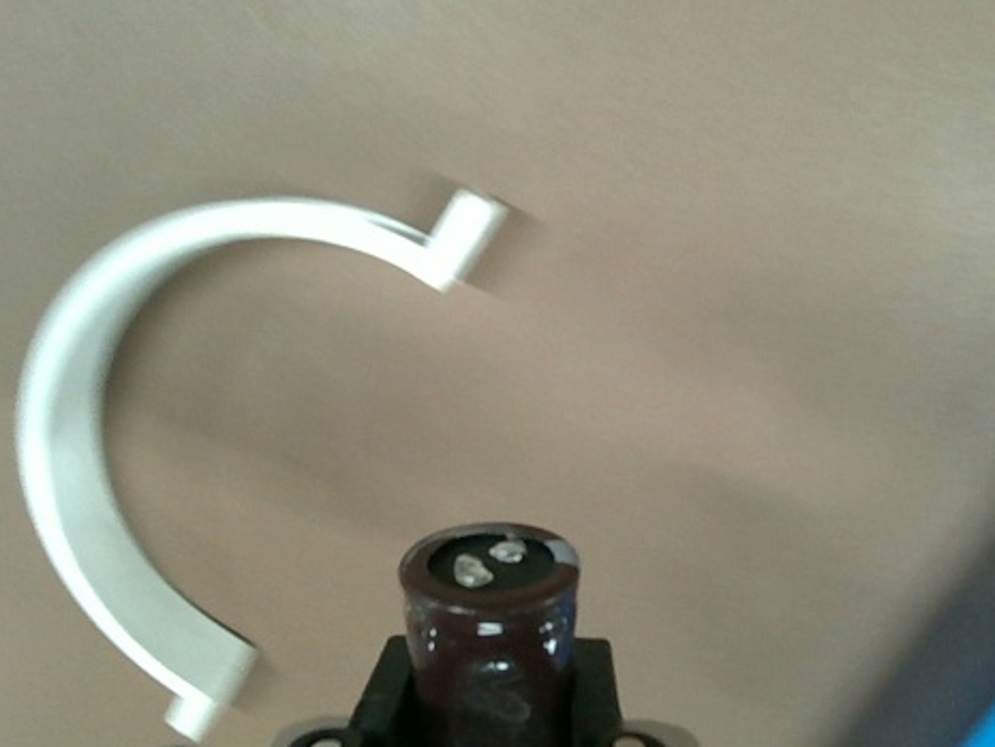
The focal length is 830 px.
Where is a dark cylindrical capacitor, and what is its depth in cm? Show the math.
Position in the image: (491, 589)
Edge pixels: (422, 714), (565, 714)
Size in the image = 565 - 422 = 143 px
Real size ≈ 2.3 cm
Depth = focal length × real size / size in the image = 830 × 2.3 / 143 = 13.3 cm
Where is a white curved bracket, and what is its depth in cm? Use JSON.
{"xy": [163, 632], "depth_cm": 26.3}
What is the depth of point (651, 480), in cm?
24.6
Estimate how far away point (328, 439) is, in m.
0.25
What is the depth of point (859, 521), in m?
0.24
